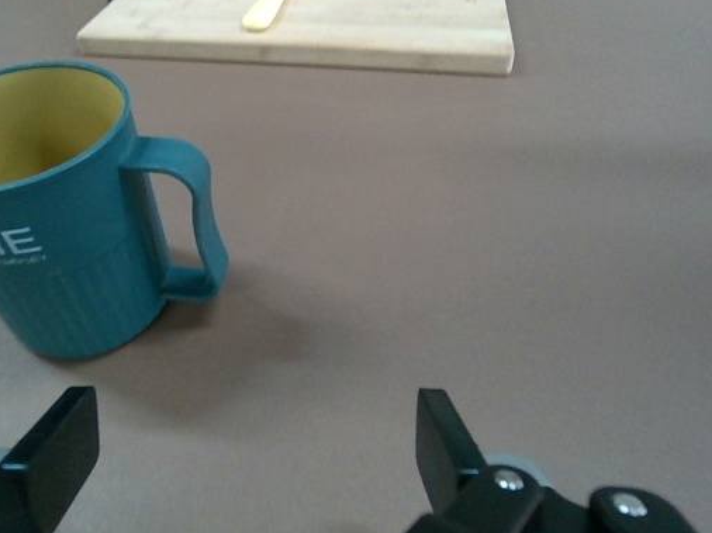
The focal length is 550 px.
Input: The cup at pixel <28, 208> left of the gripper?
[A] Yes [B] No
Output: [A] Yes
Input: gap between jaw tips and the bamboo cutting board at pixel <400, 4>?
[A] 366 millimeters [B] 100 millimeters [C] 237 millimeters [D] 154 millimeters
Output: [A] 366 millimeters
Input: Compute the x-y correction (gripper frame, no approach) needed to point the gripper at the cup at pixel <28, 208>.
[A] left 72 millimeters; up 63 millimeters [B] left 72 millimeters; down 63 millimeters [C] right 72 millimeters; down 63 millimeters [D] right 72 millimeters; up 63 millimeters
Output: [A] left 72 millimeters; up 63 millimeters
